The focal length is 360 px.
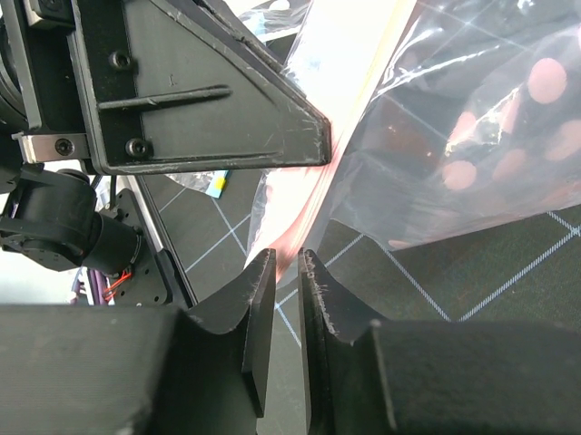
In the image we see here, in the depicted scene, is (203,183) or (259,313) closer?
(259,313)

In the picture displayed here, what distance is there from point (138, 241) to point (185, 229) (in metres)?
0.060

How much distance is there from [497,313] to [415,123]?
154mm

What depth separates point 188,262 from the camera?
1.308 ft

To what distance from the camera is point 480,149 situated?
255 millimetres

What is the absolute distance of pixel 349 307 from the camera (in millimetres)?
85

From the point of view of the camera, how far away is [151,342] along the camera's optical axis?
3.2cm

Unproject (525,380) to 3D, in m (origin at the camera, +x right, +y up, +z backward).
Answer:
(0.020, -0.014, -0.030)

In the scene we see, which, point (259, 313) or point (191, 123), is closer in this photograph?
point (259, 313)

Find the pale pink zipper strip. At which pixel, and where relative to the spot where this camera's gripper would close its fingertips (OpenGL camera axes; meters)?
[359, 109], offset (0.021, 0.048, 0.052)

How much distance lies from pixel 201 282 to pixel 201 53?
0.997 ft

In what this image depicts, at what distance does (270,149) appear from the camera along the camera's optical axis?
4.10 inches

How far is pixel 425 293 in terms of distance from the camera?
0.276 meters

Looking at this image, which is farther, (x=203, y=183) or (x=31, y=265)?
(x=31, y=265)

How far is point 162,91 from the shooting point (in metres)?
0.119

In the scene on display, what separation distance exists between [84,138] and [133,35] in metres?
0.040

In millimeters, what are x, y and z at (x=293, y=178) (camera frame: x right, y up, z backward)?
(1, 13, -120)

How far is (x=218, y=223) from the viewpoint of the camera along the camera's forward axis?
1.313ft
